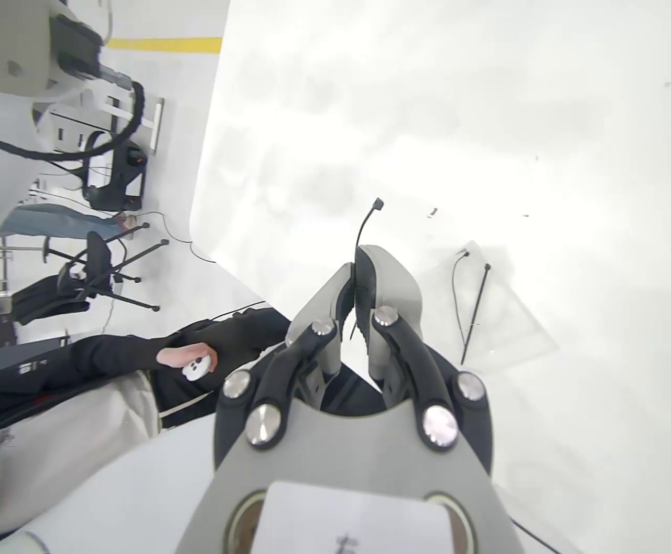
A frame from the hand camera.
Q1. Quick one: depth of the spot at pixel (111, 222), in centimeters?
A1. approx. 227.1 centimeters

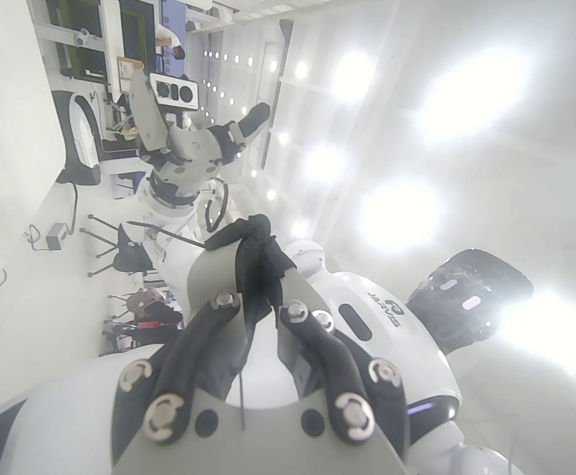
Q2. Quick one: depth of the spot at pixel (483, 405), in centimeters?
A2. approx. 299.1 centimeters

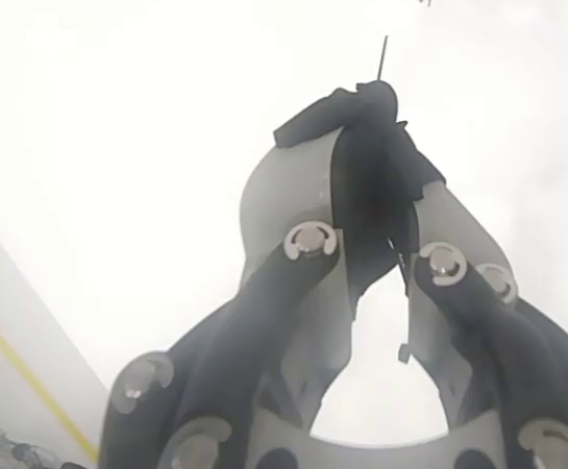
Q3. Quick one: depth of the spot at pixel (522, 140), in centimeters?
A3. approx. 21.8 centimeters

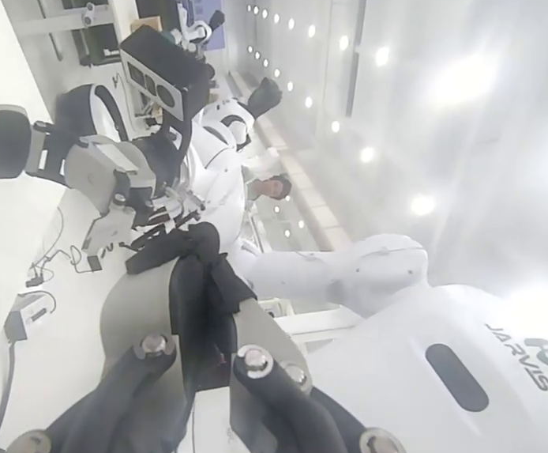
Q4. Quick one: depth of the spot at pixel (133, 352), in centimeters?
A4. approx. 8.7 centimeters

